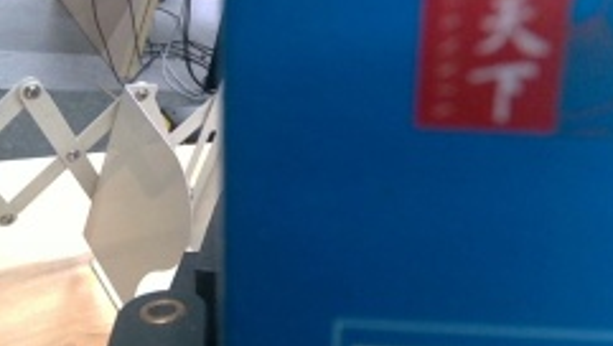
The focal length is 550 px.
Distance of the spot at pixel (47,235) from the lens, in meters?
About 0.413 m.
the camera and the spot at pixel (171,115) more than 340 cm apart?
No.
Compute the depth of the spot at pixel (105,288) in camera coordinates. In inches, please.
That's 15.7 in.
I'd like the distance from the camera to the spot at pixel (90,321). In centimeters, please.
Around 37.2 cm.
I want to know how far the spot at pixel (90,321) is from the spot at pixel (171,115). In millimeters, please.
Looks like 1506 mm.
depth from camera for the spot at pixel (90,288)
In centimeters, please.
Depth: 39.2 cm.
